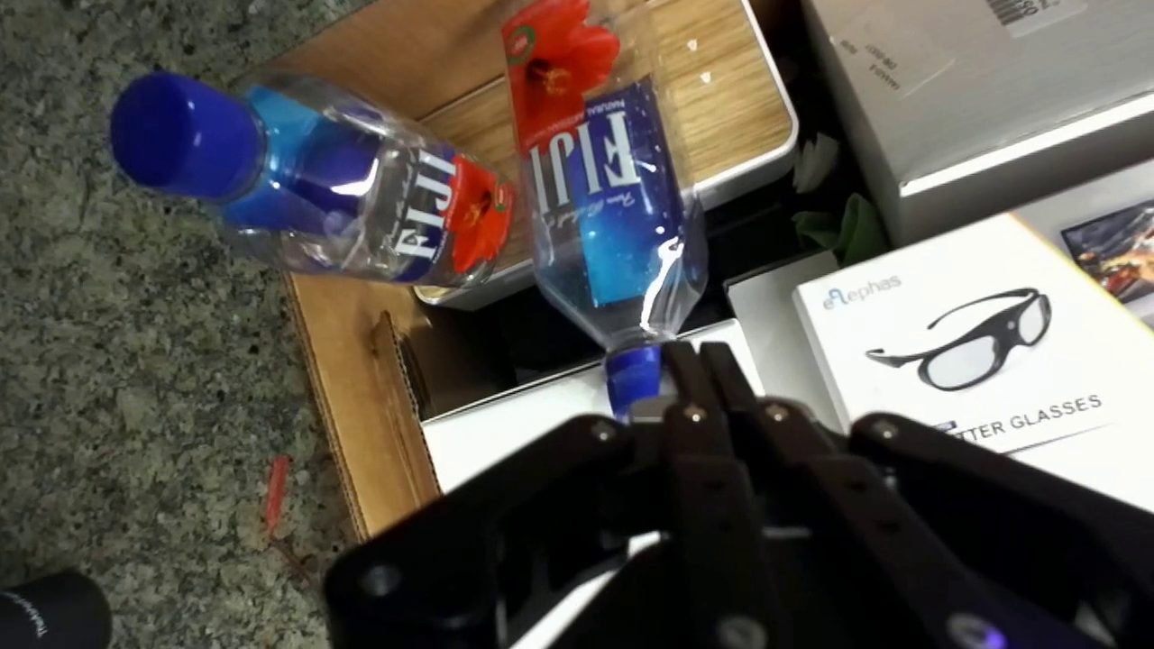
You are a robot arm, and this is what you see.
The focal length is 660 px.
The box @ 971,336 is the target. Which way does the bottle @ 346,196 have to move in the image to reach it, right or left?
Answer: Right
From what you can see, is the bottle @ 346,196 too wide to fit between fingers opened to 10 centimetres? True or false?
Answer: False
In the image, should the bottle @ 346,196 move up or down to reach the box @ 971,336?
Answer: Down
